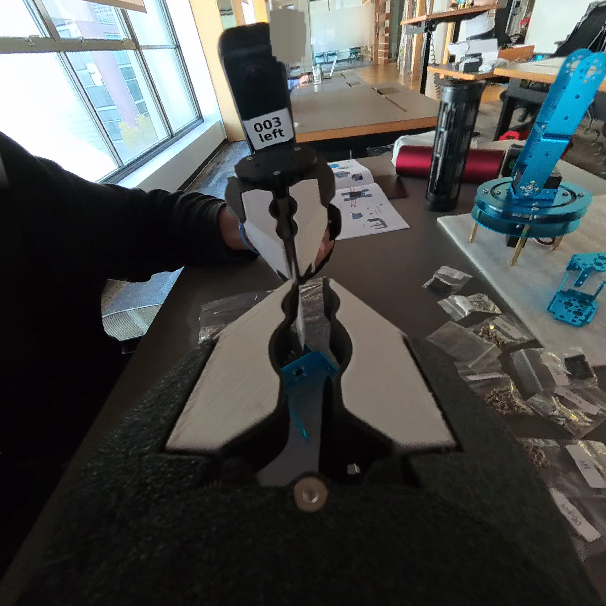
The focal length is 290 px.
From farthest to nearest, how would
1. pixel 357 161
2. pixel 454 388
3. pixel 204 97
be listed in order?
pixel 204 97 → pixel 357 161 → pixel 454 388

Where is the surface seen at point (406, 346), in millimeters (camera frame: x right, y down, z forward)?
(33, 14, 89)

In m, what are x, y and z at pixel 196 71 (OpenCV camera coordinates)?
(-1.458, -3.179, 4.119)

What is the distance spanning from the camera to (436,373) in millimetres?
79

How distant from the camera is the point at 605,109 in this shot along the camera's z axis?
1.17 metres

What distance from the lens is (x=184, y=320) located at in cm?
37.9

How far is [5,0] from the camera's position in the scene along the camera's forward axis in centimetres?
184.4

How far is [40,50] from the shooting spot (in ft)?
6.61

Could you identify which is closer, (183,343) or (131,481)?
(131,481)

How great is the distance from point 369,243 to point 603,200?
1.273 feet

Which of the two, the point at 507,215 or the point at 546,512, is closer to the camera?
the point at 546,512

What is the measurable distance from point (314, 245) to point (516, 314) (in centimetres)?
26.1

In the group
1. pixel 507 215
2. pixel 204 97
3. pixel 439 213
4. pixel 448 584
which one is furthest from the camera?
pixel 204 97

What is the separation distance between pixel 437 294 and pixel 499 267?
3.80 inches

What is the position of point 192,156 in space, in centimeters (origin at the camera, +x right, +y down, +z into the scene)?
(-128.7, -170.4, 346.5)

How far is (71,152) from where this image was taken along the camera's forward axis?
2227 mm

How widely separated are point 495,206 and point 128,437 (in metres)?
0.42

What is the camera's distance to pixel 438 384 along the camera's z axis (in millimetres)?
76

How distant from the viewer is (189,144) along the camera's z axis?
3.46 m

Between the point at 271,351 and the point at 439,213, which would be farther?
the point at 439,213

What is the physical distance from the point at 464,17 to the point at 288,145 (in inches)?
168.46

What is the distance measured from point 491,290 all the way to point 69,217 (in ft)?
1.70

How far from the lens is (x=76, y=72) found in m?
2.33
